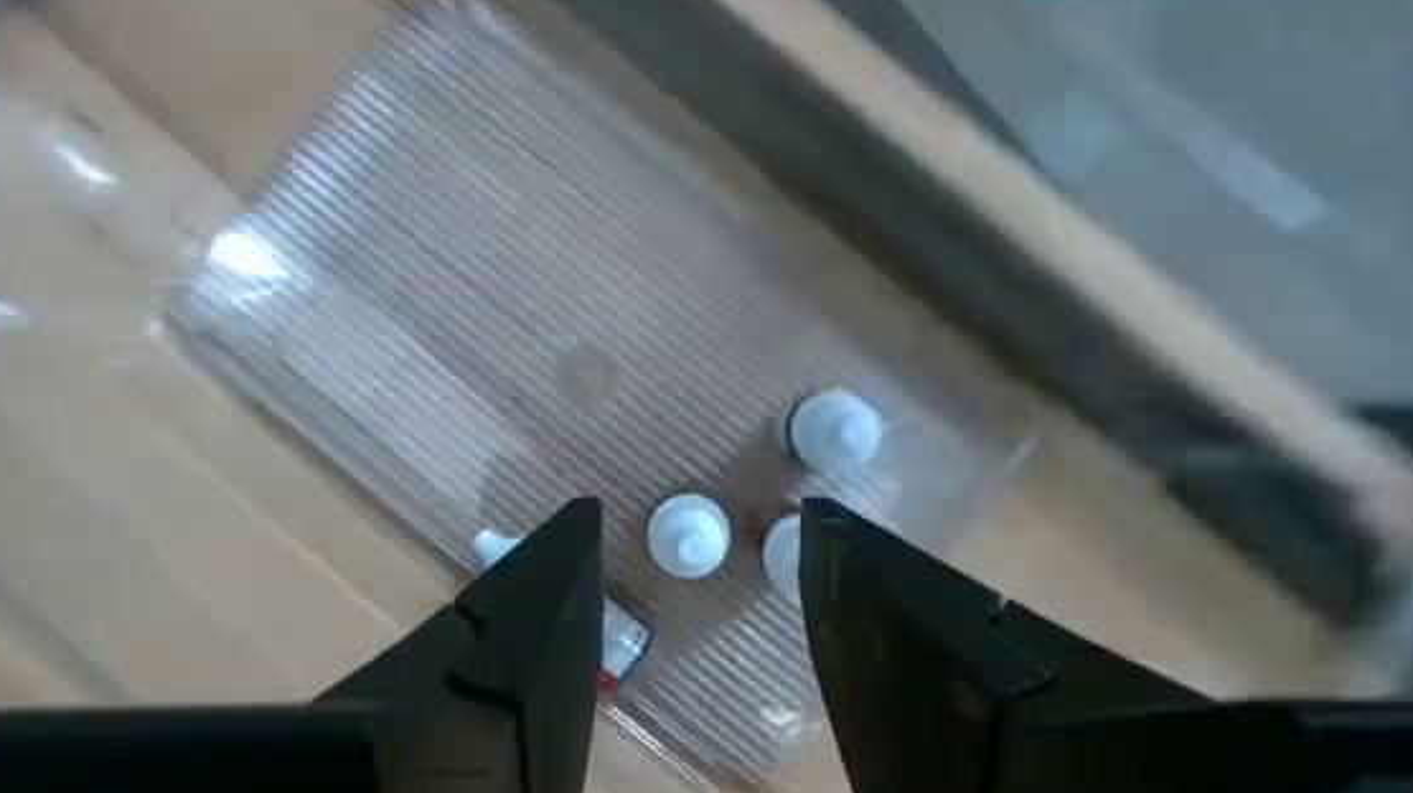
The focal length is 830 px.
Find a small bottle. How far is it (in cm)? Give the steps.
Location: (687, 529)
Endpoints: (689, 494), (689, 578)
Size in the image = 578 − 494 = 84 px
Actual size ≈ 2.2 cm
Depth = focal length × actual size ÷ size in the image = 830 × 2.2 ÷ 84 = 21.7 cm
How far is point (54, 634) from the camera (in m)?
0.218
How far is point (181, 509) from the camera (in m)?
0.219
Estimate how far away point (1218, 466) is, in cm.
20.0
